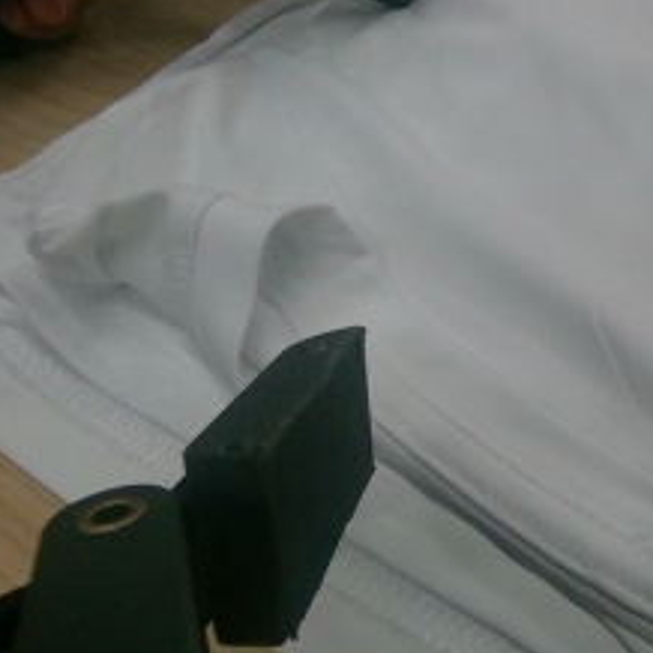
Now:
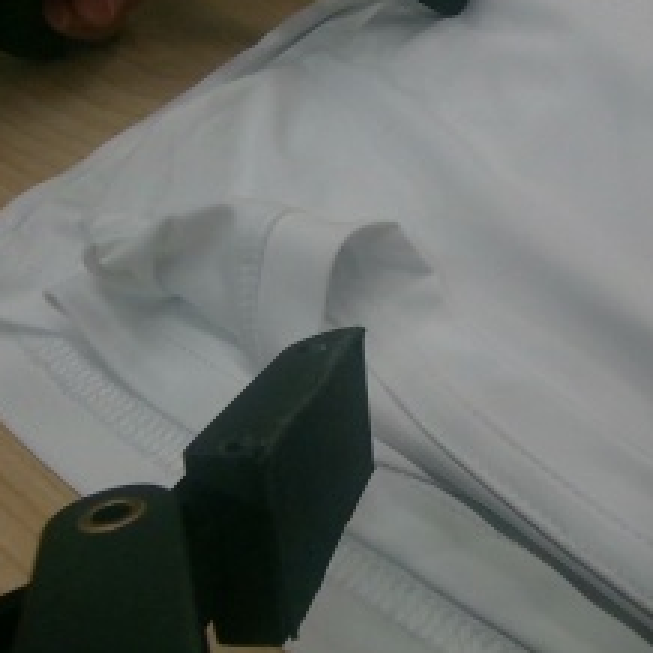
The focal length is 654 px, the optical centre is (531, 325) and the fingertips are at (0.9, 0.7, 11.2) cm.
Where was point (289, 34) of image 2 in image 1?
[239, 30]
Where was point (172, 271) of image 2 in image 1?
[116, 257]
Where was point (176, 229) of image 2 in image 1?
[114, 216]
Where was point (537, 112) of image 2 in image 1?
[477, 100]
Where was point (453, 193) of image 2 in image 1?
[392, 178]
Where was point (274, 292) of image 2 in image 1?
[209, 273]
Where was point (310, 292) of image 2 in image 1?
[243, 273]
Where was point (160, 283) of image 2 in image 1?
[106, 270]
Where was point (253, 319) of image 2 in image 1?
[191, 300]
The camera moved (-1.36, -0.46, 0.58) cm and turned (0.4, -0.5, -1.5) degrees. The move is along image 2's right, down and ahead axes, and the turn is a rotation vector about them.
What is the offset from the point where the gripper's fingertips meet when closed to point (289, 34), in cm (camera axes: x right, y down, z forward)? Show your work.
Match in image 1: (239, 30)
Lens distortion: small
Without the rotation = (239, 30) rotated by (-0.4, 0.5, 1.5) degrees = (254, 29)
Disparity in x = 254 - 289 = -35 px
Pixels from centre = 254 - 531 = -277 px
Depth = (focal length * move right - pixels from centre * move ahead) / disparity = (654 * (-1.36) - (-277) * 0.58) / (-35) = (-889.44 - (-160.66)) / (-35) = -728.78 / (-35) = 20.8 cm
Right of the camera ≈ -7.8 cm
Down from the camera ≈ -9.4 cm
From the fingertips = (right, down, depth) - fingertips = (-7.8, -9.4, 20.8) - (0.9, 0.7, 11.2) = (-8.7, -10.1, 9.6) cm
Between the fingers? no
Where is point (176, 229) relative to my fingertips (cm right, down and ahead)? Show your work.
Match in image 1: (114, 216)
Lens distortion: small
Without the rotation = (114, 216) rotated by (-0.4, 0.5, 1.5) degrees = (125, 211)
Disparity in x = 125 - 176 = -51 px
Pixels from centre = 125 - 531 = -406 px
Depth = (focal length * move right - pixels from centre * move ahead) / disparity = (654 * (-1.36) - (-406) * 0.58) / (-51) = (-889.44 - (-235.48)) / (-51) = -653.96 / (-51) = 12.8 cm
Right of the camera = (x - centre x) * depth / focal length = (176 - 531) * 12.8 / 654 = -6.9 cm
Down from the camera = (y - centre y) * depth / focal length = (229 - 325) * 12.8 / 654 = -1.9 cm
From the fingertips = (right, down, depth) - fingertips = (-6.9, -1.9, 12.8) - (0.9, 0.7, 11.2) = (-7.8, -2.6, 1.6) cm
Between the fingers? no
